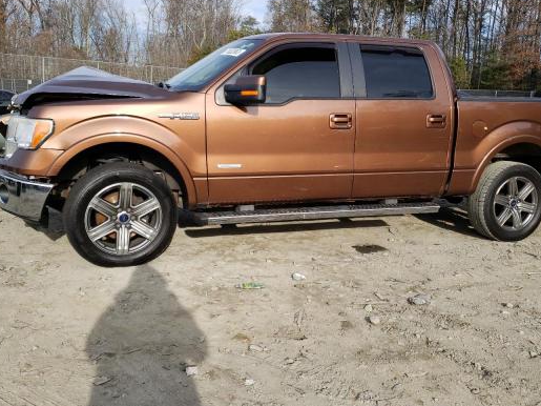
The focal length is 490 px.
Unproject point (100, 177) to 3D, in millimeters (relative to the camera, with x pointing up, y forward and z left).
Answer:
(206, 3952, 1347)

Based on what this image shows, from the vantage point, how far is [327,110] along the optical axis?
439 centimetres

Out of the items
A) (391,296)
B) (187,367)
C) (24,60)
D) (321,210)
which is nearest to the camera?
(187,367)

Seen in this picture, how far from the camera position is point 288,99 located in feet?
14.2

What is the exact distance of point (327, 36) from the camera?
458 centimetres

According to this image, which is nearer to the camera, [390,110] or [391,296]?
[391,296]

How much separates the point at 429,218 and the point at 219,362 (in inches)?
161

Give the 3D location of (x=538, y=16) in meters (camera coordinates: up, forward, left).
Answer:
(15.35, 39.33, -22.05)

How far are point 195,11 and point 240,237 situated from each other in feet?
157

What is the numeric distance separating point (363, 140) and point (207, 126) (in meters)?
1.45

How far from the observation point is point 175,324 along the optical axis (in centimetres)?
320

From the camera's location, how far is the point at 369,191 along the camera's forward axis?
4691 mm

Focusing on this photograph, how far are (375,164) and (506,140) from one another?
144cm

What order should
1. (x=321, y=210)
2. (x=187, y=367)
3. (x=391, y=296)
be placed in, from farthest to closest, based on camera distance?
(x=321, y=210), (x=391, y=296), (x=187, y=367)

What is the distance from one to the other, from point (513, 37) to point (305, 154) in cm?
4143

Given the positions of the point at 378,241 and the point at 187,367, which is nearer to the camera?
the point at 187,367

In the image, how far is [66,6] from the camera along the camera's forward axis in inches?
1970

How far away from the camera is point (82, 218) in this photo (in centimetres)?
392

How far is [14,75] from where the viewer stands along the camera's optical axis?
30.7 metres

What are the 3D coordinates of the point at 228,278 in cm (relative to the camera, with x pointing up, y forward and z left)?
(-60, 396, 33)

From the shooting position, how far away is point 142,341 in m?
2.98

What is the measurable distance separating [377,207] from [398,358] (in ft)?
6.85

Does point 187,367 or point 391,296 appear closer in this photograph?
point 187,367
